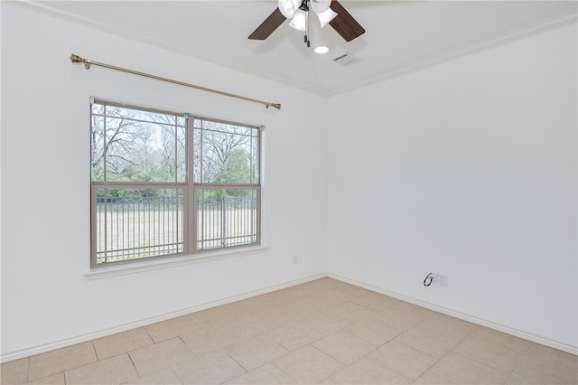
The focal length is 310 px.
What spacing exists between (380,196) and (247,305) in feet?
6.70

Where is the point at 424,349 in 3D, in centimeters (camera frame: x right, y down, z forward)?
(111, 127, 253)

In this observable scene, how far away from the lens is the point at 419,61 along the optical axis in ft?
11.1

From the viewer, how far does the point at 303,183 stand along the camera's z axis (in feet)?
13.9

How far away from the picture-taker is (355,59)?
3369 mm

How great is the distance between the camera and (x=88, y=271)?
261 centimetres

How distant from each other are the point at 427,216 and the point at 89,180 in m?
3.31

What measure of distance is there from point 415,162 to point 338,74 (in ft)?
4.66

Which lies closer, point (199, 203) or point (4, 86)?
point (4, 86)

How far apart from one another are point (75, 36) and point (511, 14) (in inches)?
140

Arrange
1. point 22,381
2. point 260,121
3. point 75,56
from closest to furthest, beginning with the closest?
1. point 22,381
2. point 75,56
3. point 260,121

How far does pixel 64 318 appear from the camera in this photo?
2512mm

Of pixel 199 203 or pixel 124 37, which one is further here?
pixel 199 203

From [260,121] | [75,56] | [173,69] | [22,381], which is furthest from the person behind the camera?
[260,121]

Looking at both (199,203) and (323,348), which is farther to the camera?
(199,203)

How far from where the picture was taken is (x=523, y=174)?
2742mm

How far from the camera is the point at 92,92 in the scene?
262cm

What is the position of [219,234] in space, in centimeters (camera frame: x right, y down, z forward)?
(-79, 48, 354)

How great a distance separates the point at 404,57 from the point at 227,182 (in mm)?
2359

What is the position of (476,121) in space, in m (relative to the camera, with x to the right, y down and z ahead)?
(1.82, -0.69, 3.02)

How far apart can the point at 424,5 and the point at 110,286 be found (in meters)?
3.47

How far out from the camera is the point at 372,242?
12.9 ft

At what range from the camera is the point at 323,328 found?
290 centimetres
